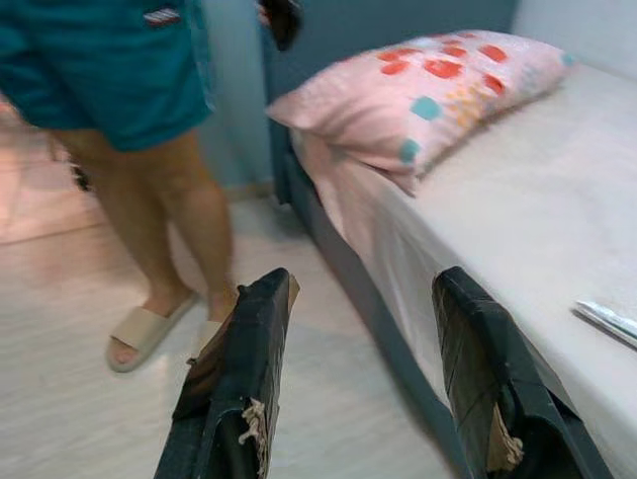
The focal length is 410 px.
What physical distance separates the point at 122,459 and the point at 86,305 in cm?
41.0

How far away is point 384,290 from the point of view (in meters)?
0.770

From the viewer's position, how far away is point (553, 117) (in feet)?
2.987

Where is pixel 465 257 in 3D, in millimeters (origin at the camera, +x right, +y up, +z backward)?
(211, -26, -598)

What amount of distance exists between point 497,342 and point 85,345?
1.067 meters

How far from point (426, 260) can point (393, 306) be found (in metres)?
0.128

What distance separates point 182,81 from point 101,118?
126mm

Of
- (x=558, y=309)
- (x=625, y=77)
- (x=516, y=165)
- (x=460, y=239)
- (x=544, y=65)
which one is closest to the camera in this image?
(x=558, y=309)

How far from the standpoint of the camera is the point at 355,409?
0.849 metres

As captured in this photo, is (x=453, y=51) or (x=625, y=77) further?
(x=625, y=77)

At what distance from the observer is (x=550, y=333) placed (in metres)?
0.494

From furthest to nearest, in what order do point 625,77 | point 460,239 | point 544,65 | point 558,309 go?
point 625,77
point 544,65
point 460,239
point 558,309

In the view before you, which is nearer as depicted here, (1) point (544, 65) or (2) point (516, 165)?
(2) point (516, 165)

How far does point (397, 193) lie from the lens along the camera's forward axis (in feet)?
2.353

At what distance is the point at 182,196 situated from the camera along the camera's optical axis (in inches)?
31.64

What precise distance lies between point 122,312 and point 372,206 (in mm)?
678

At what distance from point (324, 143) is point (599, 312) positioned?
1.971 ft

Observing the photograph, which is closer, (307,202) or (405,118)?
(405,118)

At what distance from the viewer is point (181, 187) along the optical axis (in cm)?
79.0

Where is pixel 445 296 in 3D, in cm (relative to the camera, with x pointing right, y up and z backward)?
(3.0, -1.3, -9.8)

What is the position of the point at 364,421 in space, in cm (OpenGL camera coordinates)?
(9.1, -36.1, -83.1)

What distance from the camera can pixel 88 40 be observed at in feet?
1.639

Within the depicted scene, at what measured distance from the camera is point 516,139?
844mm
